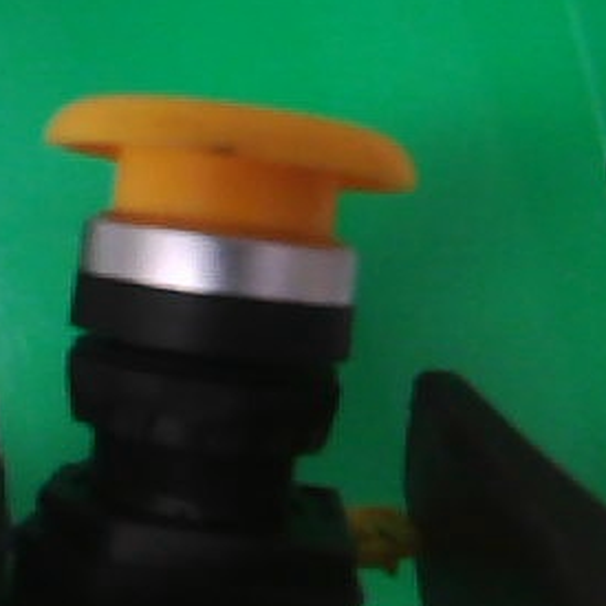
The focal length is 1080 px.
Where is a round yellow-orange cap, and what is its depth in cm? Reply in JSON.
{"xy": [206, 164], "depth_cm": 10.5}
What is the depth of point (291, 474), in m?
0.11
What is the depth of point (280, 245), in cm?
10.2
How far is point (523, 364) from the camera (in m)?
0.23
